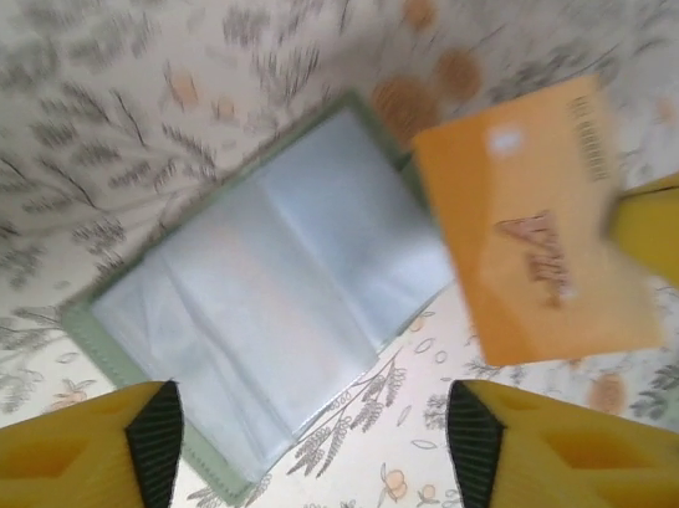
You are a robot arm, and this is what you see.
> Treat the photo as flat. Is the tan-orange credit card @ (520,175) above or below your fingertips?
In the photo, the tan-orange credit card @ (520,175) is above the fingertips.
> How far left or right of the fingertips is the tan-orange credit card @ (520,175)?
Close to 6.3 centimeters to the right.
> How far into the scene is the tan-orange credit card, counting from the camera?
It's 14.7 centimeters away.
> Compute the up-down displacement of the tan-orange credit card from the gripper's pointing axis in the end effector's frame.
I'd say 2.2 centimeters up.
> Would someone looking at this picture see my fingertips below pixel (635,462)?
No.
